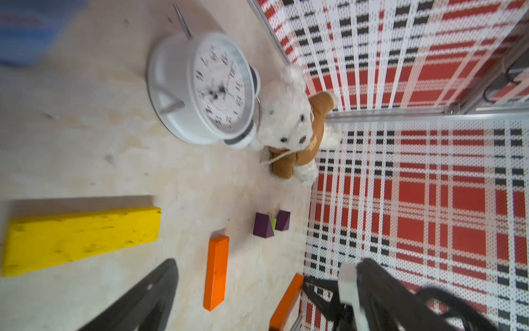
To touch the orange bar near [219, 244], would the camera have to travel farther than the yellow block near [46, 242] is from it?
Yes
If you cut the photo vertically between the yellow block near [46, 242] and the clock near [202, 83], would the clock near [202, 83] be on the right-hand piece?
Yes
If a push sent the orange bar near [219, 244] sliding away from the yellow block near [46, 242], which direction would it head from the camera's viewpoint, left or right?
Right
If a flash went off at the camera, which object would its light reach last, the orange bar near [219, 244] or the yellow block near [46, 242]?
The orange bar
